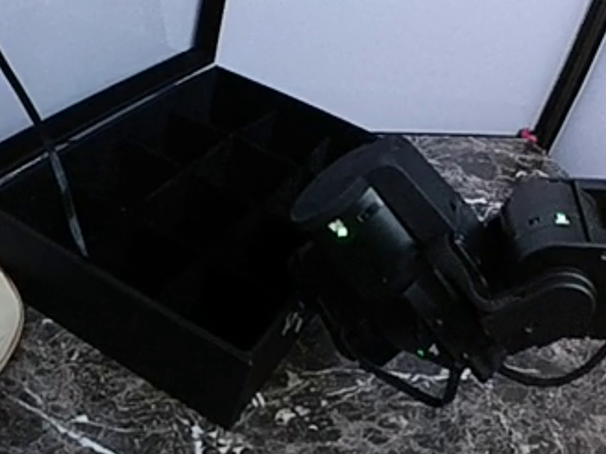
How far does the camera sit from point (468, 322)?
The depth of point (468, 322) is 0.311 metres.
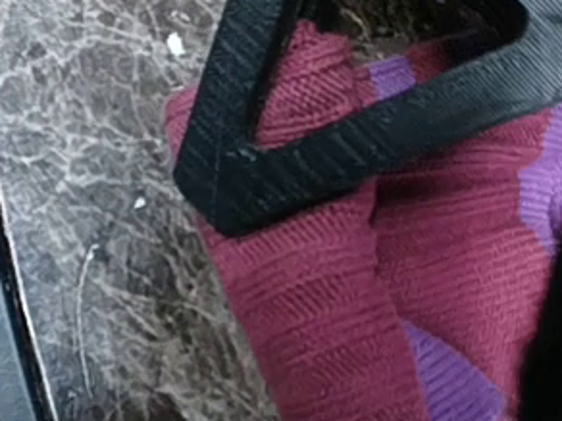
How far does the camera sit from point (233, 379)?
The depth of point (233, 379) is 0.129 metres.
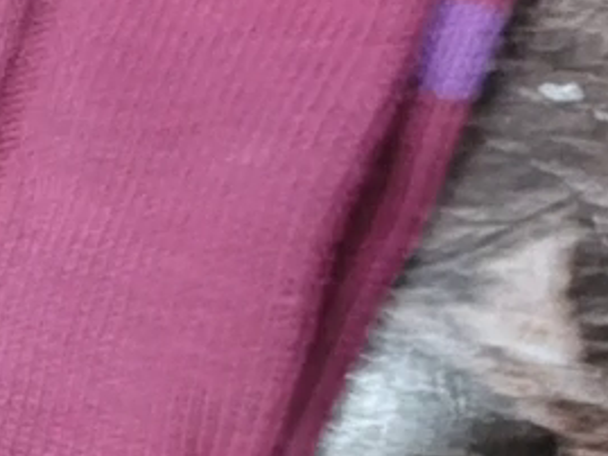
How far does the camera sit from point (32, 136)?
The depth of point (32, 136) is 0.088 metres.
